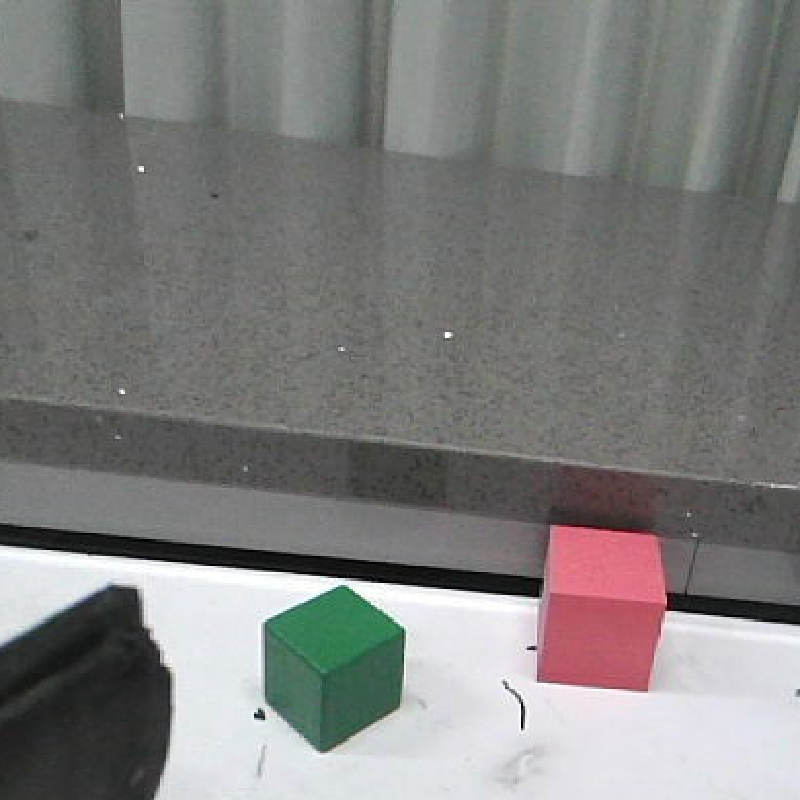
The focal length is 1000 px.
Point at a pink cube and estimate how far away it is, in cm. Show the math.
Position in the image: (602, 595)
Opposite edges: (595, 686), (609, 533)
Span in the image = √((609 - 595)² + (686 - 533)²) = 154 px
True span ≈ 8.0 cm
Depth = focal length · true span / span in the image = 1000 · 8.0 / 154 = 51.9 cm
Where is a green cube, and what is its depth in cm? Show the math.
Position in the image: (333, 651)
Opposite edges: (267, 699), (403, 631)
Span in the image = √((403 - 267)² + (699 - 631)²) = 152 px
True span ≈ 7.4 cm
Depth = focal length · true span / span in the image = 1000 · 7.4 / 152 = 48.7 cm
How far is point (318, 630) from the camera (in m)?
0.468
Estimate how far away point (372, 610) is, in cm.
48.3
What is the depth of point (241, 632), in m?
0.531
